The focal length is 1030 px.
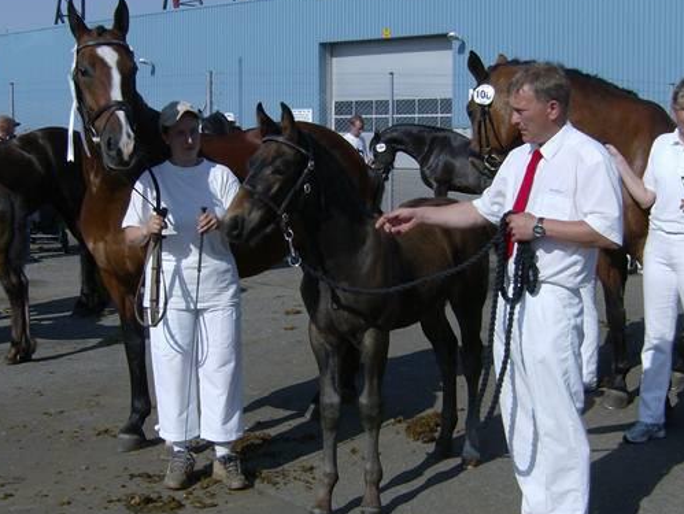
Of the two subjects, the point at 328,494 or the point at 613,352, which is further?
the point at 613,352

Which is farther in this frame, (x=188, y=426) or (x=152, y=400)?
(x=152, y=400)

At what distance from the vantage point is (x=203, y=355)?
5660 millimetres

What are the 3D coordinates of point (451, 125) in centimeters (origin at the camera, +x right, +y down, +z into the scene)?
(306, -367, 2883)

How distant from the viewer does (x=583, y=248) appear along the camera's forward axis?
14.6 feet

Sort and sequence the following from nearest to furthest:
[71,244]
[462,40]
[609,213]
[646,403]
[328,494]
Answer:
[609,213]
[328,494]
[646,403]
[71,244]
[462,40]

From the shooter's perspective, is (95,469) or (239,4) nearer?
(95,469)

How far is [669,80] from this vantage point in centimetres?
2771

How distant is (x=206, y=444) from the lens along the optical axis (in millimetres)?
6479

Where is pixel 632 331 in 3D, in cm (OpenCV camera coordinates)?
(281, 72, 1004)

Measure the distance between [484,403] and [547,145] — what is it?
3360 millimetres

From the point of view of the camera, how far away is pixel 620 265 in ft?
25.0

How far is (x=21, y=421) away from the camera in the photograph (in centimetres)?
716

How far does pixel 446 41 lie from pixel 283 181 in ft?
93.0

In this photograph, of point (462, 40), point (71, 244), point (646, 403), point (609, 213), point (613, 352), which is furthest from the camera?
point (462, 40)

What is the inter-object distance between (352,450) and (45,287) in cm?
818

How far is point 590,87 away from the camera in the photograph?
7.48 metres

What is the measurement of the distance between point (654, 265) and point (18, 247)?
18.5 feet

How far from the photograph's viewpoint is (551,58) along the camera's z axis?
29.3m

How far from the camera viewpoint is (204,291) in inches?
222

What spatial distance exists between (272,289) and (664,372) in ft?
23.5

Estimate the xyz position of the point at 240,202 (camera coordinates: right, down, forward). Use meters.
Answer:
(-0.47, -0.25, 4.79)

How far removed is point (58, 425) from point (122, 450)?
0.88 metres
